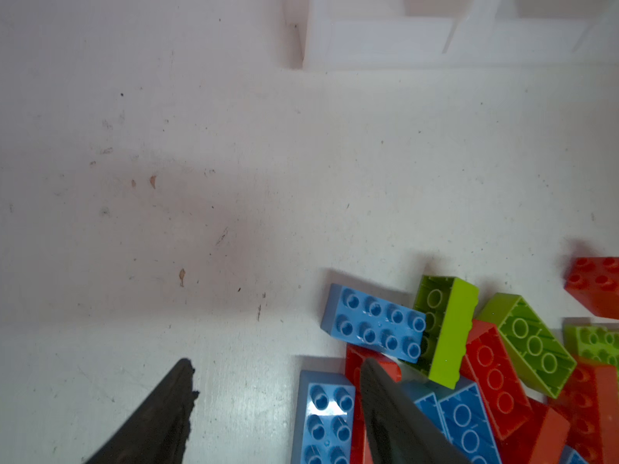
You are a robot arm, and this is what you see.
Which side of the frame, right or left, would you cut away to lose the lime green lego at pixel (543, 363) while keeping the blue brick at pixel (376, 324)?
Right.
Which of the blue brick at pixel (376, 324) or the green brick at pixel (580, 340) could be slid left, as the camera sees it, without getting any closer to the other?
The blue brick.
For the green brick at pixel (580, 340) to have a smaller x coordinate than the blue lego at pixel (461, 403), which way must the x-axis increase across the image: right or left?
Left.
If objects were handed over in order from the top of the image to the bottom, which of the blue brick at pixel (376, 324) or the blue lego at pixel (461, 403) would be handed over last?
The blue lego.
